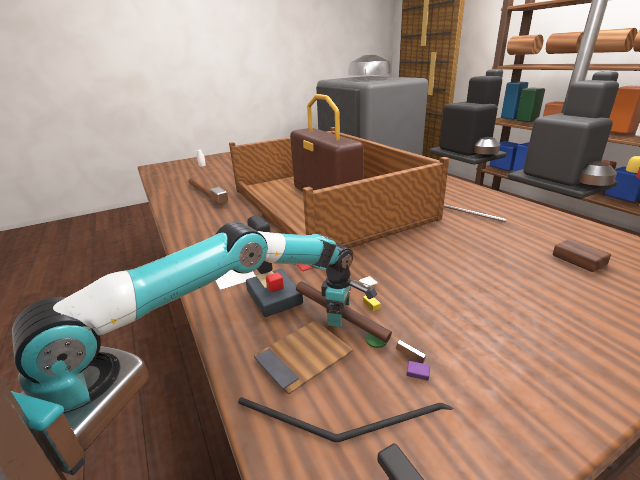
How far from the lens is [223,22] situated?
4.067 m

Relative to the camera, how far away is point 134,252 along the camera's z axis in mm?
3254

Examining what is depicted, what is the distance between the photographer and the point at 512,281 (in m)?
1.255

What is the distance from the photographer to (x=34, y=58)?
3435mm

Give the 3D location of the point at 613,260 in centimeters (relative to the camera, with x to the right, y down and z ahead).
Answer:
(109.4, 7.6, 134.3)

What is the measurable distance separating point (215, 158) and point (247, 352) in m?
2.327

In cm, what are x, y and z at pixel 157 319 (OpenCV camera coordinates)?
(-107.8, 52.8, 239.1)

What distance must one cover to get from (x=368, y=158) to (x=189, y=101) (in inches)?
119.10

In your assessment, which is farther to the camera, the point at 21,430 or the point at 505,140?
the point at 505,140

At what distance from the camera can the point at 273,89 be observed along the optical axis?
15.155ft

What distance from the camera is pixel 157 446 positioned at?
1.601m

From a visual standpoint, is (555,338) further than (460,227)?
No

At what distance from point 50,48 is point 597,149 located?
4.546 m

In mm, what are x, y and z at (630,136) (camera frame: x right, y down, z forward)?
(2173, -724, 2521)

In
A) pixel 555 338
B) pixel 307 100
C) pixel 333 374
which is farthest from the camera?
pixel 307 100

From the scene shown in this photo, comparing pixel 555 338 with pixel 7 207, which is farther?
pixel 7 207

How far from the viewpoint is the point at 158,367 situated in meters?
2.015

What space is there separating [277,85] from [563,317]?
14.337ft

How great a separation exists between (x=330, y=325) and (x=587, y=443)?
62.3 cm

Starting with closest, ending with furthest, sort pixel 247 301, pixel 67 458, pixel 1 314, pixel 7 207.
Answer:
1. pixel 67 458
2. pixel 247 301
3. pixel 1 314
4. pixel 7 207

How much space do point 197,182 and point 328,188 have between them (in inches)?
49.11

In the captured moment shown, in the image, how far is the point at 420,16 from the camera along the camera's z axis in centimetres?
412.4

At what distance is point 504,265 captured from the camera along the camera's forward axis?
4.421 ft
